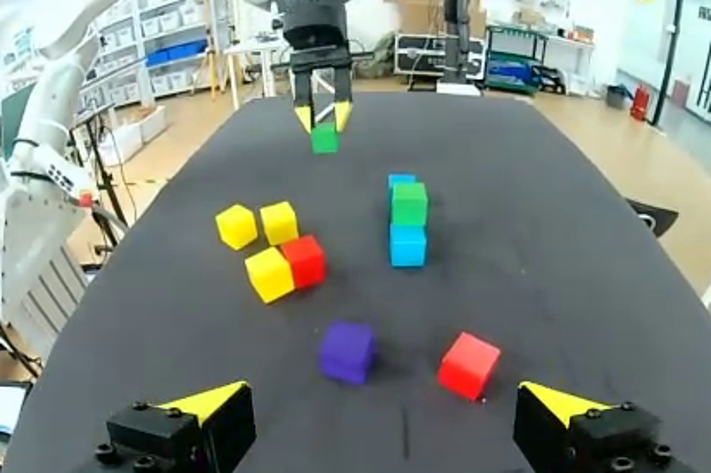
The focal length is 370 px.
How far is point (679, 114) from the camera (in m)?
3.03
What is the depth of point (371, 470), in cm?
19.2
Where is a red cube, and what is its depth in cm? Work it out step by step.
Position in the image: (468, 366)
Edge pixels: (443, 355), (491, 376)
Size in the image = √((491 - 443)² + (376 - 355)²) = 52 px
Actual size ≈ 3.3 cm
Depth = focal length · actual size / size in the image = 370 · 3.3 / 52 = 23.5 cm
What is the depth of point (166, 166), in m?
2.28
